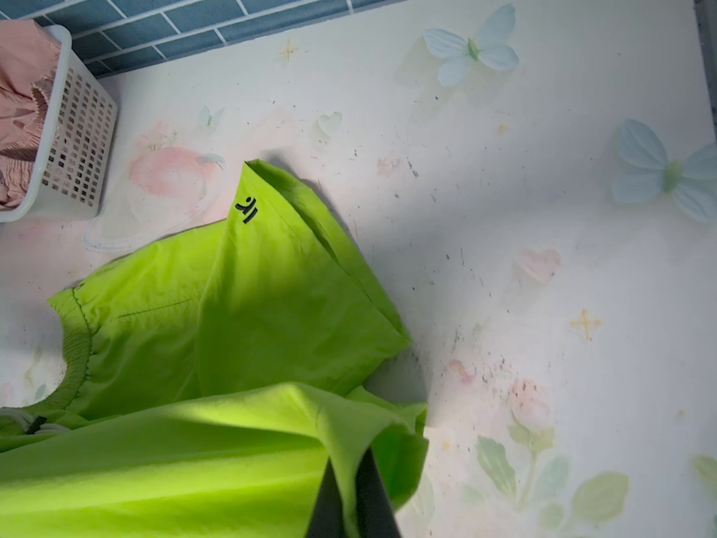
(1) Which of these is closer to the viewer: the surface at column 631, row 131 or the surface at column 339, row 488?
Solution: the surface at column 339, row 488
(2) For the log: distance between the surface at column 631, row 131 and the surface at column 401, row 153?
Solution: 229 mm
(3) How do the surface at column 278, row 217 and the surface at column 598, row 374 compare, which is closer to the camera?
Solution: the surface at column 598, row 374
